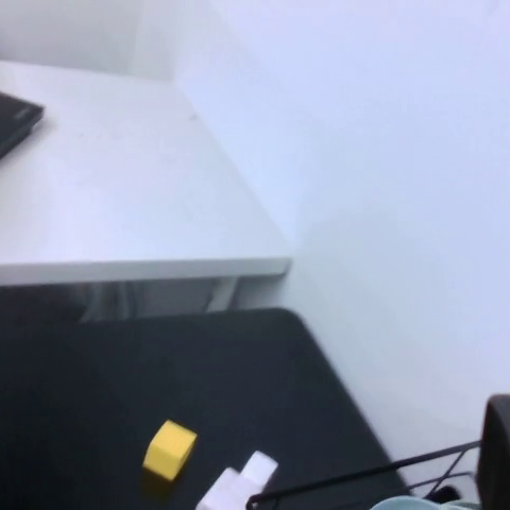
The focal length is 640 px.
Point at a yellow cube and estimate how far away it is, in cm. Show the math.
Position in the image: (170, 446)
Edges: (152, 441), (185, 458)
Size in the image = sqrt((185 - 152)^2 + (458 - 441)^2) = 37 px
True size ≈ 3.7 cm
Distance = focal length * true size / size in the image = 640 * 3.7 / 37 = 64.0 cm
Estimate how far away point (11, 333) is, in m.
0.73
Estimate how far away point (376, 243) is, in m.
0.85
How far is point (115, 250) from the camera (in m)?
0.89
